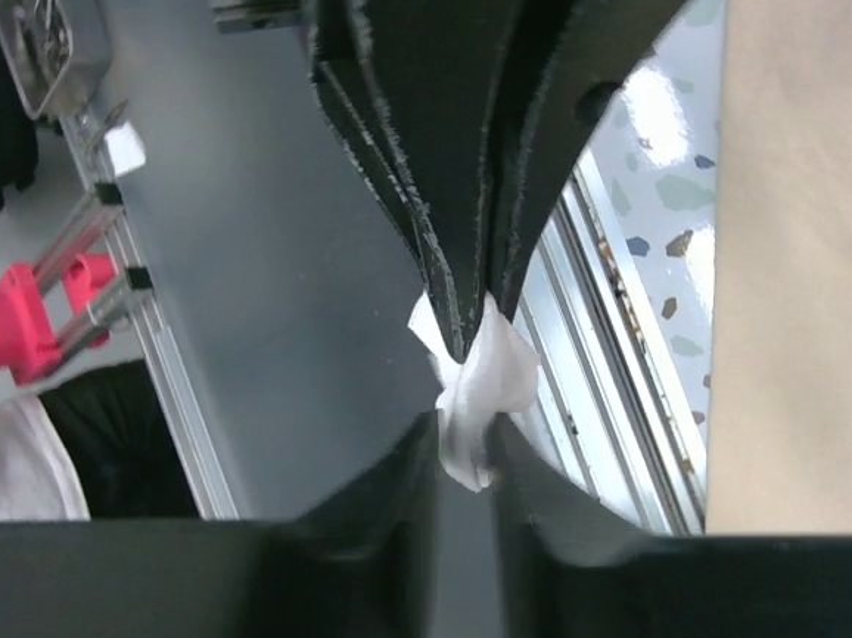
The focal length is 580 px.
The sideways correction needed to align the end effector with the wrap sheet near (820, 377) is 19 centimeters right.
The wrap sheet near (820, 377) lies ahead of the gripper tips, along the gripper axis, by 11 centimeters.
